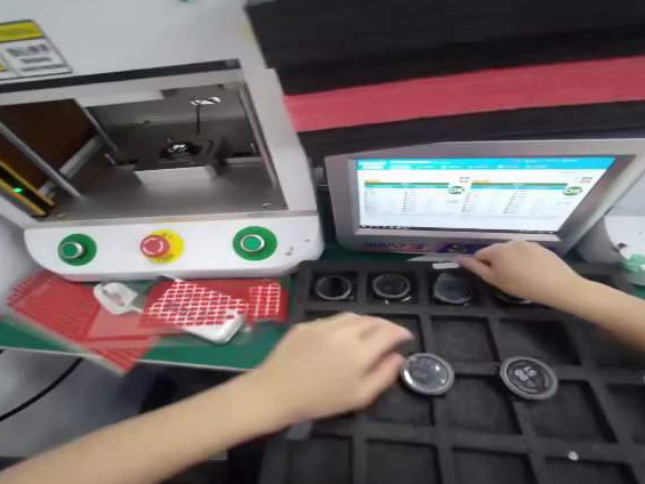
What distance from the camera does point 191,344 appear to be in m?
0.438

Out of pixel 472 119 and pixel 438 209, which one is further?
pixel 438 209

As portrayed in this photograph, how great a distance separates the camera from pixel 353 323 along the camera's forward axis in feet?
0.920

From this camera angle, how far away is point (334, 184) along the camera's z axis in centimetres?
38.3

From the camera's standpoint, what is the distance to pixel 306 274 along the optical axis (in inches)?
17.85

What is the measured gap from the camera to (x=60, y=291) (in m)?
0.500

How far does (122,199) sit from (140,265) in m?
0.139

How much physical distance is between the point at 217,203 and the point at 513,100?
0.384 m

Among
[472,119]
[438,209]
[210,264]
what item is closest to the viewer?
[472,119]

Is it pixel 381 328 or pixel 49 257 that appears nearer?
pixel 381 328

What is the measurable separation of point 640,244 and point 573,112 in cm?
24.0

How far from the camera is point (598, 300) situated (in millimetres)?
317

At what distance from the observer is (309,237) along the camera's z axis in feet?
1.500

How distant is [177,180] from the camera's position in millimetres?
511

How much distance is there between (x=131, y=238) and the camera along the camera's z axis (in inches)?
19.71

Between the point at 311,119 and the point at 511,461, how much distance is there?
39.8 centimetres

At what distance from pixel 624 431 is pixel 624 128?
322mm

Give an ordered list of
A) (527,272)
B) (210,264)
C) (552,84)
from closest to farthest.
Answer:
(552,84)
(527,272)
(210,264)

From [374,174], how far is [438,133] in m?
0.081

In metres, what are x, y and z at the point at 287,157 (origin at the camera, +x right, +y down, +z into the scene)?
(-0.037, -0.115, 0.366)

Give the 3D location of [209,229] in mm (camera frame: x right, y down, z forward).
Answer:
(-153, -23, 480)

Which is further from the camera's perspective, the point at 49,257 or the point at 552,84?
the point at 49,257

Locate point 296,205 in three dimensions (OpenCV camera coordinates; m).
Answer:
(-0.032, -0.058, 0.435)
